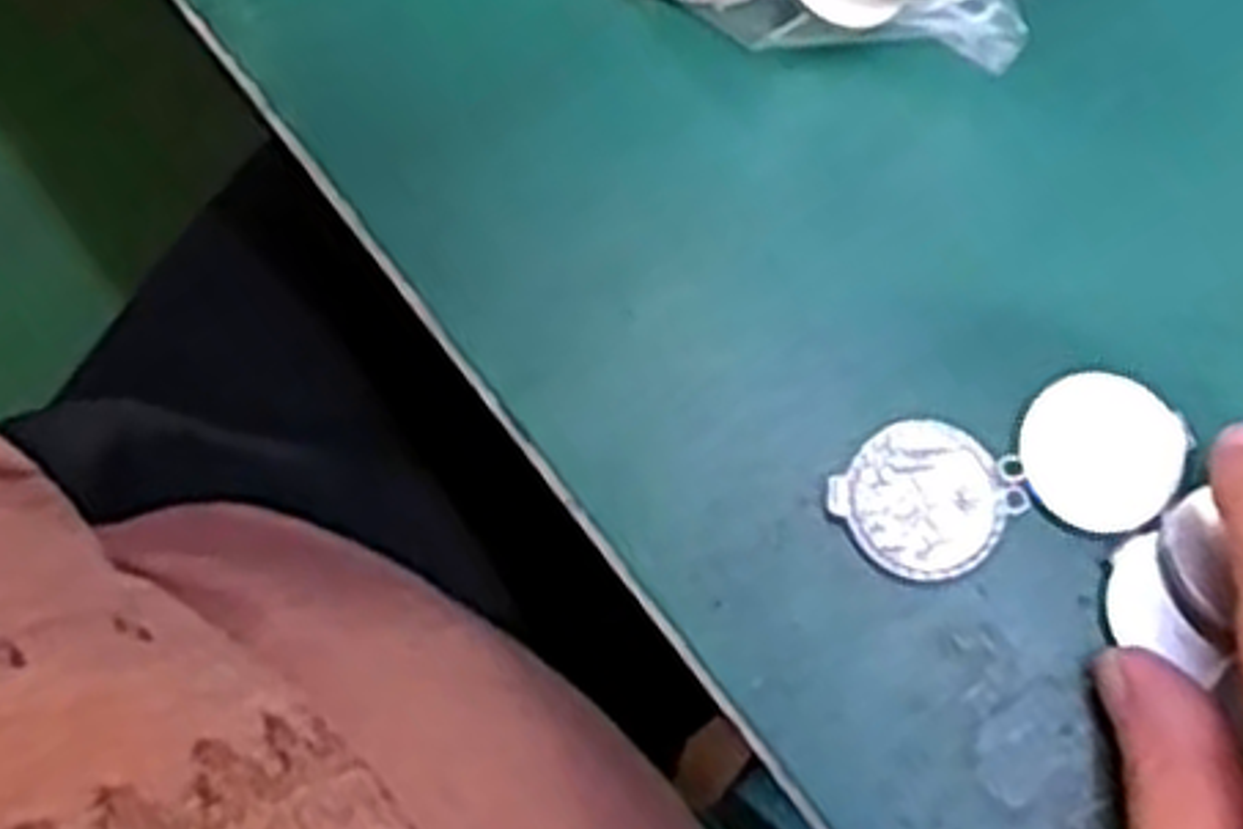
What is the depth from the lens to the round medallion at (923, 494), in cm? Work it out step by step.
Edges: (863, 441), (986, 563)
Real span parallel to the image plane ≈ 3.2 cm
Apparent span = √((986 - 863)² + (563 - 441)²) = 173 px
Focal length ≈ 1720 px
Depth = focal length × real span / apparent span = 1720 × 3.2 / 173 = 31.8 cm
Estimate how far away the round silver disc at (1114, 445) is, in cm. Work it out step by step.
Edges: (1014, 449), (1193, 449)
Real span parallel to the image plane ≈ 3.3 cm
Apparent span = 1193 - 1014 = 179 px
Depth = focal length × real span / apparent span = 1720 × 3.3 / 179 = 31.7 cm
